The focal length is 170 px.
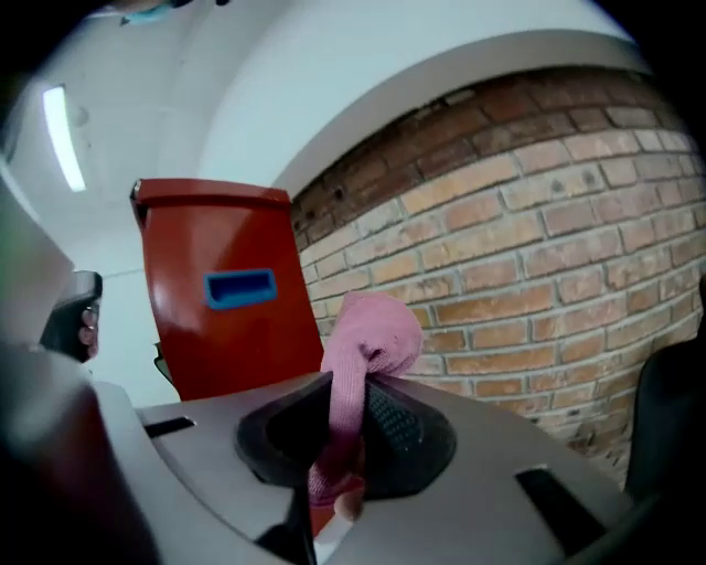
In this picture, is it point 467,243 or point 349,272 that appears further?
point 349,272

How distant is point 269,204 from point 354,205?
24.2cm

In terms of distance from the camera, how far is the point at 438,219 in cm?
29.0

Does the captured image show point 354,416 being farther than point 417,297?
No

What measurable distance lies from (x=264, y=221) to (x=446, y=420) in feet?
0.816

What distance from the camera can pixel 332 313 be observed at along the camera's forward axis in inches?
19.71

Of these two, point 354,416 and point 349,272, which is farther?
point 349,272

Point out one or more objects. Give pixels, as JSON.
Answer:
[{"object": "brick wall", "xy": [531, 255]}]

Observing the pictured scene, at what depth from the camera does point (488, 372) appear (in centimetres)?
26.4

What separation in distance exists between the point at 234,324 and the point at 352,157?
447mm

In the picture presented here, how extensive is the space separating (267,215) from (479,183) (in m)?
0.356

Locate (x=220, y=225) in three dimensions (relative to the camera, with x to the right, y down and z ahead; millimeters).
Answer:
(-142, -66, 149)

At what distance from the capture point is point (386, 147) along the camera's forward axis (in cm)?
31.1

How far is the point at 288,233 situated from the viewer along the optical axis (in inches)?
8.82

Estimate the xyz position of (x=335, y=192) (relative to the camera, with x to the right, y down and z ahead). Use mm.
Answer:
(-40, -256, 418)

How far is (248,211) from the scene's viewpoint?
0.179m

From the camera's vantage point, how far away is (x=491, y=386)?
260 mm

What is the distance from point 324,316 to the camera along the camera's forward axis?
521 millimetres
